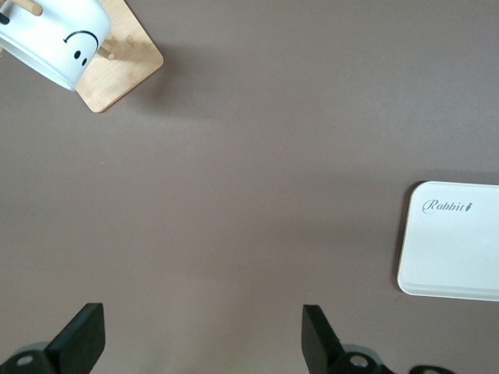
Input: To aim straight at the cup near <48, 31>, how far up or down in the gripper's frame should the gripper travel?
[1] 203 mm up
[2] 203 mm down
Output: 1
Input: Please say whether the cup near <48, 31> lies to the right of the robot's hand.
[1] No
[2] Yes
Output: 1
Input: how far do the fingers have to go forward to get to the cup near <48, 31>
[1] 35 mm
[2] 167 mm
[3] 77 mm
[4] 16 mm
Output: 2
